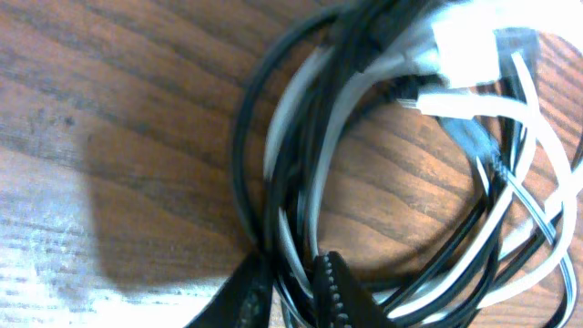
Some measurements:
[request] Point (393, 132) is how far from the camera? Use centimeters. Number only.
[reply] 11.0
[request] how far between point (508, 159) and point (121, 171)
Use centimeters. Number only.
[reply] 14.7
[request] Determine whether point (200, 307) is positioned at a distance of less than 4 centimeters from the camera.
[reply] no
